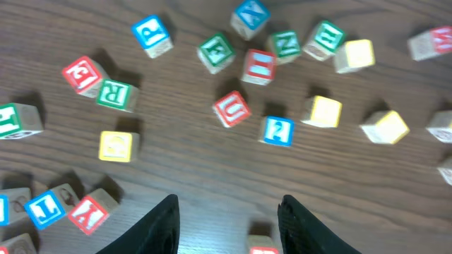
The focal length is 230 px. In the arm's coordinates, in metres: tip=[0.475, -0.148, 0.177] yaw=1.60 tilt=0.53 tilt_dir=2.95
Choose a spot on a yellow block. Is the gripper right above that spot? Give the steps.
Yellow block: at (115, 149)
Spot straight below the gripper: (207, 163)
Offset right in the image ≈ -0.097 m
Offset up in the image ≈ 0.018 m
Image right, in the arm's axes = (cos(yaw), sin(yaw)) = (cos(1.60), sin(1.60)) = (-0.029, 1.000)
Image up, in the arm's axes = (-sin(yaw), cos(yaw)) = (-1.000, -0.029)
Move = offset right × image right + offset up × image up = -0.097 × (-0.029, 1.000) + 0.018 × (-1.000, -0.029) = (-0.015, -0.098) m
Target = tip + move = (0.475, -0.148) + (-0.015, -0.098) = (0.460, -0.246) m
Length of the move = √((-0.015)² + (-0.098)²) = 0.099 m
Lined up (within 0.02 m)? 0.099 ≥ 0.02, so no
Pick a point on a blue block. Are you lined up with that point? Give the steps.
Blue block: at (44, 209)
Spot straight below the gripper: (207, 163)
Offset right in the image ≈ -0.163 m
Offset up in the image ≈ -0.042 m
Image right, in the arm's axes = (cos(yaw), sin(yaw)) = (cos(1.60), sin(1.60)) = (-0.029, 1.000)
Image up, in the arm's axes = (-sin(yaw), cos(yaw)) = (-1.000, -0.029)
Move = offset right × image right + offset up × image up = -0.163 × (-0.029, 1.000) + (-0.042) × (-1.000, -0.029) = (0.047, -0.162) m
Target = tip + move = (0.475, -0.148) + (0.047, -0.162) = (0.522, -0.310) m
Length of the move = √(0.047² + (-0.162)²) = 0.169 m
Lined up (within 0.02 m)? 0.169 ≥ 0.02, so no
